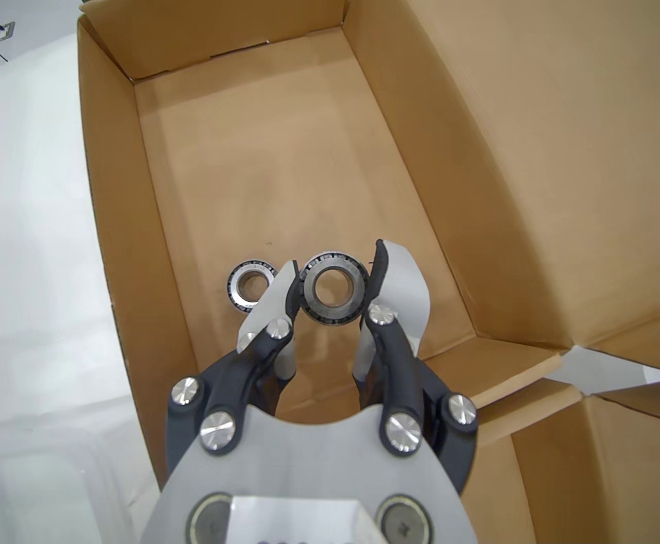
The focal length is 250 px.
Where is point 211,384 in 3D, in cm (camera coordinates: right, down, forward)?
(-3.4, 3.8, 7.4)

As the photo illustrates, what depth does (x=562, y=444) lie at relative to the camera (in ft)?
0.394

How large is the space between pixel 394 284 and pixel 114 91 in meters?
0.240

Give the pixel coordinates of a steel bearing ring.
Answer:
(333, 293)

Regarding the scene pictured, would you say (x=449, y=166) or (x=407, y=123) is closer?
(x=449, y=166)

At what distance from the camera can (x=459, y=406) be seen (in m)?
0.064

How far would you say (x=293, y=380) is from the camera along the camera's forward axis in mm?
169

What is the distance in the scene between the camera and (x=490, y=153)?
0.430 ft

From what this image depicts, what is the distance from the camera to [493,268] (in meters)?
0.146

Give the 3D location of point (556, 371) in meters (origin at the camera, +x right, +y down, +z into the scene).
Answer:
(0.122, 0.057, 0.116)

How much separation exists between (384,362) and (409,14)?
21.1 cm

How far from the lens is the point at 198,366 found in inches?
6.64

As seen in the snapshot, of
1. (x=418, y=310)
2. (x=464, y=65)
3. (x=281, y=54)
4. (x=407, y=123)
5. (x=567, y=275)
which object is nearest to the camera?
(x=418, y=310)

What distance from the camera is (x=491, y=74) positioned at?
13.3 cm

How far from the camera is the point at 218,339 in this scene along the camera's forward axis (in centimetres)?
17.2

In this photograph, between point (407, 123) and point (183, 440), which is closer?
point (183, 440)

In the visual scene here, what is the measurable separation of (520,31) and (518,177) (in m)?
0.094

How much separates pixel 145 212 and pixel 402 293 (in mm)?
178
